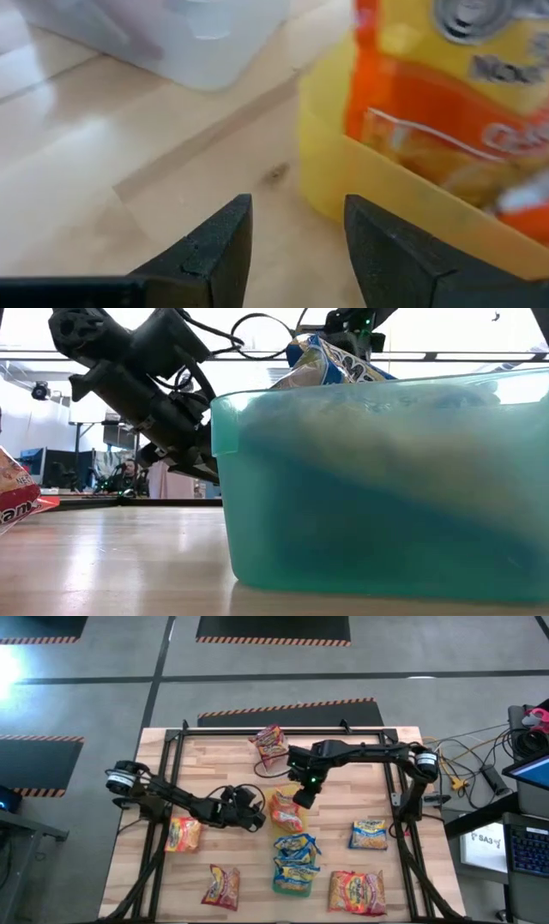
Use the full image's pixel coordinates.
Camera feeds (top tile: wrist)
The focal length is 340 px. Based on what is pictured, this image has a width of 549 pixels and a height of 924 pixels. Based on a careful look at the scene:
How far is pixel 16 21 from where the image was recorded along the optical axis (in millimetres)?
229

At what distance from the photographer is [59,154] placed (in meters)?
0.172

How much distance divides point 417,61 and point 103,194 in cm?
14.9

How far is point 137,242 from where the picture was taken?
150mm

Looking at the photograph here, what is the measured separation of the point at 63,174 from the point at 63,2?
0.100 metres

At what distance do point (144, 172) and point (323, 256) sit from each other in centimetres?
9.7

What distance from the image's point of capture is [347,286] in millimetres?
146

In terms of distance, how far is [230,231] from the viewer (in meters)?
0.077

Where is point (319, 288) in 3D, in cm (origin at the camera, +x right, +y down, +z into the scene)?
(1.9, 5.8, 14.5)

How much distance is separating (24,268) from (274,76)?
164 mm

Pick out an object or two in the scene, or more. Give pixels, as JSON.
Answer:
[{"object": "yellow tray", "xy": [389, 209]}, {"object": "clear tray", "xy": [194, 32]}]

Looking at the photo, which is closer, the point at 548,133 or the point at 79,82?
the point at 548,133

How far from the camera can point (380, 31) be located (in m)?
0.116

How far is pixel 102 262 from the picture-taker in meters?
0.144

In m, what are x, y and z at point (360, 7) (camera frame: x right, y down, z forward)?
(0.031, -0.053, 0.121)

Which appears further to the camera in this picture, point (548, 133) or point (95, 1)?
point (95, 1)

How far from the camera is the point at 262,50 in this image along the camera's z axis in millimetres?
229
